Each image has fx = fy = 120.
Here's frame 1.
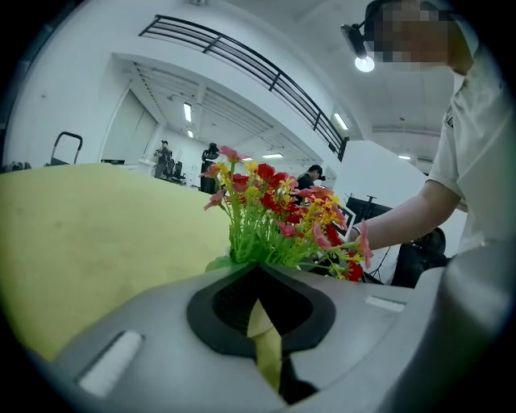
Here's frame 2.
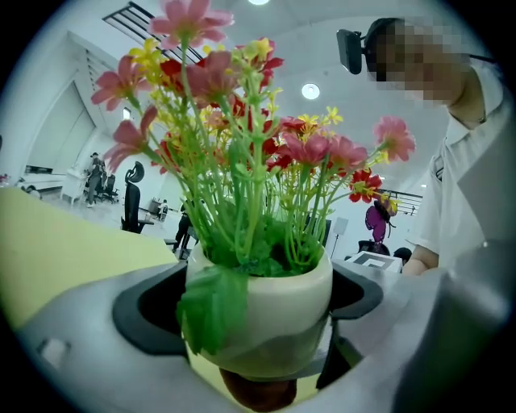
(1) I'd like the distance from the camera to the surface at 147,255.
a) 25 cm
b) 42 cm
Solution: b
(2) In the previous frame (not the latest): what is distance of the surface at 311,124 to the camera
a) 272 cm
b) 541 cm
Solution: a
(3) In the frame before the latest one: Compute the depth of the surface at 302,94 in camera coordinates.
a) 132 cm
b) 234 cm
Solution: b
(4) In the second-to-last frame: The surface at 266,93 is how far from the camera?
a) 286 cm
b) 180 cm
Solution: b
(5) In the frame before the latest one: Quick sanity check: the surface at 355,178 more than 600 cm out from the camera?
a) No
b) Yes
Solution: a
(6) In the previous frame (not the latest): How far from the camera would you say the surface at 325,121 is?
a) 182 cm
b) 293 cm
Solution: b
